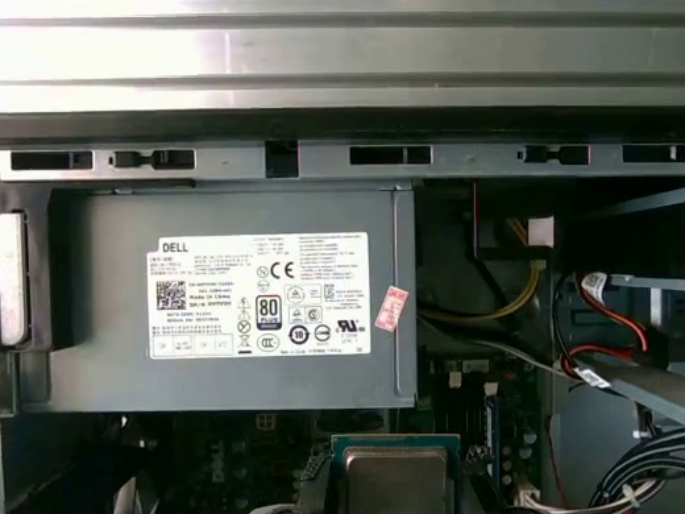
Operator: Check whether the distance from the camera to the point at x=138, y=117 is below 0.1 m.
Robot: Nope
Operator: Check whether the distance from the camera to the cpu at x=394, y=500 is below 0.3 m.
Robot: Yep
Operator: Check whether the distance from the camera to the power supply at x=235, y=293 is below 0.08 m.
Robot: Nope
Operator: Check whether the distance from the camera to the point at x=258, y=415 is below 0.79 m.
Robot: Yep
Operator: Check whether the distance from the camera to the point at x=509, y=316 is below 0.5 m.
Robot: Yep
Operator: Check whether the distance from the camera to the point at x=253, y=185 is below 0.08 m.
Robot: Nope
